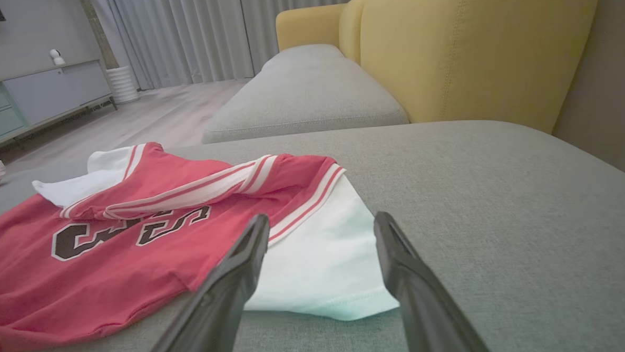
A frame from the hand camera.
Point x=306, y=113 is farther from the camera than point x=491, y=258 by 491 millimetres.
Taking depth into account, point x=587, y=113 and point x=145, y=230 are 814 millimetres apart.
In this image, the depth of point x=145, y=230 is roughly 241 millimetres.
